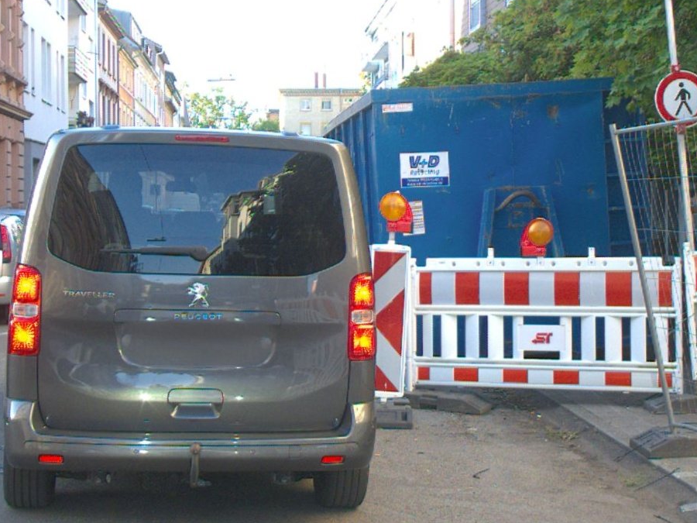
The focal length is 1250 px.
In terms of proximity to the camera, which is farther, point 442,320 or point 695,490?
point 442,320

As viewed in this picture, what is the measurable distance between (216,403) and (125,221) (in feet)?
2.97

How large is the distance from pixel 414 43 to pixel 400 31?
3.64 feet

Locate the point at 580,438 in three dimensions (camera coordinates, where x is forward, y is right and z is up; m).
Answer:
(8.77, 1.61, -1.17)

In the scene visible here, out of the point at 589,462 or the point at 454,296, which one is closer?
the point at 589,462

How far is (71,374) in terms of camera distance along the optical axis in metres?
5.74

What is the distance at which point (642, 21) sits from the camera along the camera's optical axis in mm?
10135

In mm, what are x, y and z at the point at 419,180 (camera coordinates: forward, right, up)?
(11344, 645, 703)

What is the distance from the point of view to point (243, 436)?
584cm

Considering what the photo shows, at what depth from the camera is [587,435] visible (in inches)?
351

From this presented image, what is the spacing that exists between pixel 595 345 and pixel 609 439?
3146 mm

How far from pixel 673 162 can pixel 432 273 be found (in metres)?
6.57

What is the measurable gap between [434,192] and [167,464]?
5.98 m

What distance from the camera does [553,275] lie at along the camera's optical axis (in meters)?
9.86

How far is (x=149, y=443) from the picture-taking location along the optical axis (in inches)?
224

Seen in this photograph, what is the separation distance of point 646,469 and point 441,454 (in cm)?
128

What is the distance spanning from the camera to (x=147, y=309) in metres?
5.75

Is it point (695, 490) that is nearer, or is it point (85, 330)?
point (85, 330)

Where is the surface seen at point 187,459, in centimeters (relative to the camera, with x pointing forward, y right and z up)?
(574, -73, -86)

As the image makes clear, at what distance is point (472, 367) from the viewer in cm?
1002

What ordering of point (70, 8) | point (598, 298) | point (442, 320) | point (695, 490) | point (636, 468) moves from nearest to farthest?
1. point (695, 490)
2. point (636, 468)
3. point (598, 298)
4. point (442, 320)
5. point (70, 8)

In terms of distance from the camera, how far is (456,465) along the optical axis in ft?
25.6

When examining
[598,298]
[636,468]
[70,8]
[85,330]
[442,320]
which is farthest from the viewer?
[70,8]
